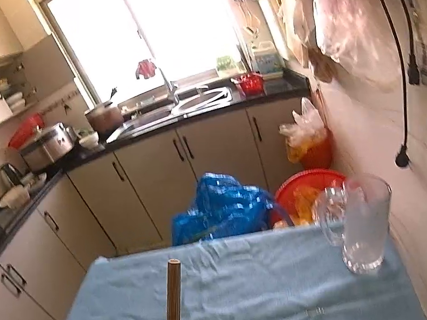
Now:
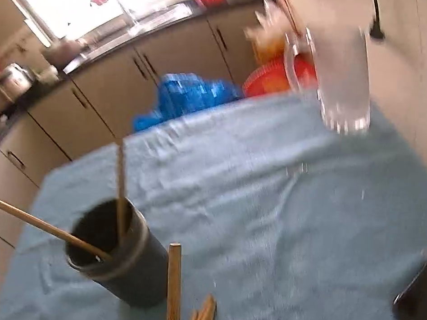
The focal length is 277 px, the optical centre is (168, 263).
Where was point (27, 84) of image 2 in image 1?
[69, 145]
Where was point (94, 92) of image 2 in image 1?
[133, 168]
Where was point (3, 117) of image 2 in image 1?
[43, 175]
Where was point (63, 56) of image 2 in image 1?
[106, 123]
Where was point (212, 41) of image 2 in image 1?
[248, 130]
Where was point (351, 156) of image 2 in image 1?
[360, 298]
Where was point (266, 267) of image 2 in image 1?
out of view
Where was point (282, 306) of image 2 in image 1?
out of view
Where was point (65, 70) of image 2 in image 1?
[107, 140]
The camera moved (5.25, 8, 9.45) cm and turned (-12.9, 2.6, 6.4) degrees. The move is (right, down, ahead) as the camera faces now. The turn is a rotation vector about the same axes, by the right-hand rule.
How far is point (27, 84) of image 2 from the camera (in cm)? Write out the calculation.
In image 1: (69, 145)
Lens distortion: too large to triangulate
Depth ≈ 122.3 cm
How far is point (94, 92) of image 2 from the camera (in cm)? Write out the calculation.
In image 1: (133, 168)
Lens distortion: too large to triangulate
Depth ≈ 122.6 cm
